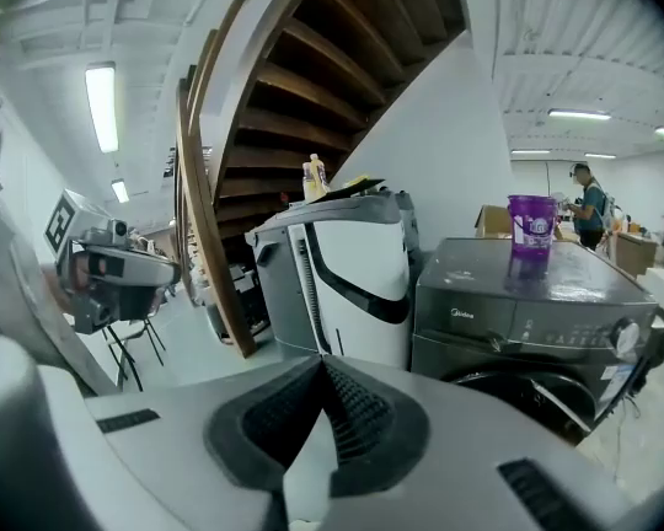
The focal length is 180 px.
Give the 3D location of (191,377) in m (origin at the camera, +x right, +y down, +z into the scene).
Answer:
(-1.180, 0.952, 1.175)

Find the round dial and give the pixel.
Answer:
[628,337]

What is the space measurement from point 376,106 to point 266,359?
2.468 metres

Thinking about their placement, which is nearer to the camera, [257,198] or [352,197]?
[352,197]

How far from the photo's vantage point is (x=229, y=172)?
45.81 inches

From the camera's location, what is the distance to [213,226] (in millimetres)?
1220

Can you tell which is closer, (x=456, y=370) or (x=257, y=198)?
(x=456, y=370)

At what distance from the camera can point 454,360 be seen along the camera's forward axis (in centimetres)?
36.8

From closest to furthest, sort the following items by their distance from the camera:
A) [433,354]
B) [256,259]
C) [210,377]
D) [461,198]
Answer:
[433,354], [256,259], [210,377], [461,198]

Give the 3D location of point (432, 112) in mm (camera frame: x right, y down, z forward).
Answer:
(886, -1333, 1248)

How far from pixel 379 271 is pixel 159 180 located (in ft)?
12.916

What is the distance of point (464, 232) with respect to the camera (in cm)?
145.7

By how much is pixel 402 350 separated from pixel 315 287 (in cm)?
48.9

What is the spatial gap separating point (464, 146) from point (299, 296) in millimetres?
1771

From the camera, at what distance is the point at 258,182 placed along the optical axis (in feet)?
4.688

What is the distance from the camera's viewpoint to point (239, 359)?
1406 millimetres

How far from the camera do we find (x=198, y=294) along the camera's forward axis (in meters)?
1.558

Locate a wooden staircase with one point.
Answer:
[298,71]

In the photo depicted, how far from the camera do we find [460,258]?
1.647 feet
